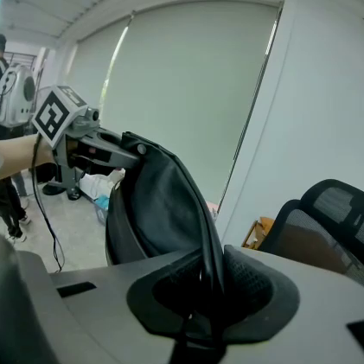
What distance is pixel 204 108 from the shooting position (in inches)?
39.00

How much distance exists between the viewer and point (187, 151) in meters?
1.17

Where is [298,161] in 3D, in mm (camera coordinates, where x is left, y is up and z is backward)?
(-717, 134, -606)

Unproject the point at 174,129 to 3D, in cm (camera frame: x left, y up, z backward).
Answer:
(8.2, 47.8, -116.7)

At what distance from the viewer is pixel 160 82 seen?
110.4cm

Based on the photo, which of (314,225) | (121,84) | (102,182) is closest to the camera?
(314,225)

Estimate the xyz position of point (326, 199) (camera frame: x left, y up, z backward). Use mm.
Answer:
(-498, -65, -284)

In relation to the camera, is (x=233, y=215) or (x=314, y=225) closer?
(x=314, y=225)

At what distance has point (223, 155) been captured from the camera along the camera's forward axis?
1.02 m

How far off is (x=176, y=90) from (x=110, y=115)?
91.8 cm

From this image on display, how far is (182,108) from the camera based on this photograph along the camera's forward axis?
1076mm

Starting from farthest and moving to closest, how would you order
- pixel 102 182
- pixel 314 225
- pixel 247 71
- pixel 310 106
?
pixel 102 182 > pixel 247 71 > pixel 310 106 > pixel 314 225

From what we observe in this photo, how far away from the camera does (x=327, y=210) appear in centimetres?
28.1

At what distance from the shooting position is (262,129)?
26.30 inches

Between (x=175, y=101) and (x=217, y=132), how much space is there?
0.49 meters

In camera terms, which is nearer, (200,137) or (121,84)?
(200,137)

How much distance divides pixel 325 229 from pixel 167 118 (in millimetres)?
1345

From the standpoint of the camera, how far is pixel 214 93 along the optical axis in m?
0.92

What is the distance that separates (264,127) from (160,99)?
3.186 feet

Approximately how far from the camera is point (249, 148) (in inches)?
29.03

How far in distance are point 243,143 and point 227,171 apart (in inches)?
13.12

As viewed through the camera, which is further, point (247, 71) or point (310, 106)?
point (247, 71)

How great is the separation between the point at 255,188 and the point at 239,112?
1.972 feet
